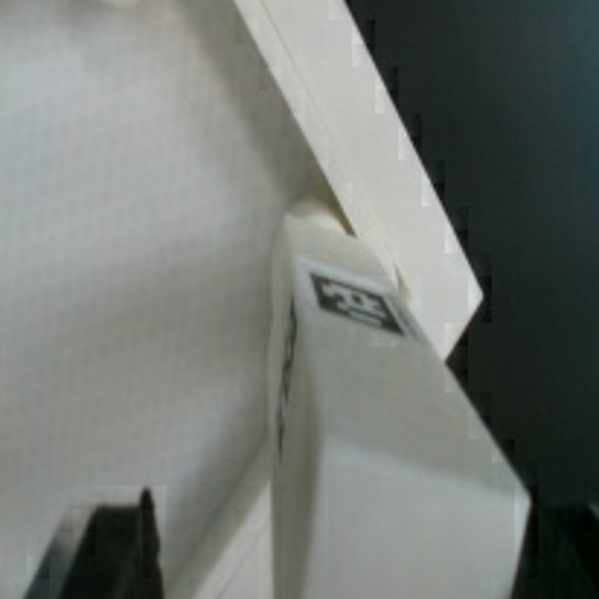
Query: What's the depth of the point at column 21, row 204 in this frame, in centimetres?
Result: Around 18.5 centimetres.
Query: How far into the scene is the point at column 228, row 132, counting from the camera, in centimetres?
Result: Around 18.8 centimetres.
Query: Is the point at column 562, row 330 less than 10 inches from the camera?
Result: Yes.
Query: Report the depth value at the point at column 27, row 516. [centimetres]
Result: Around 20.3 centimetres.
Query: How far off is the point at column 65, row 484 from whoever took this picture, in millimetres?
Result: Around 203 millimetres.
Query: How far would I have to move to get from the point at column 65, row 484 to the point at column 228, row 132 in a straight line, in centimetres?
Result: Around 11.1 centimetres.
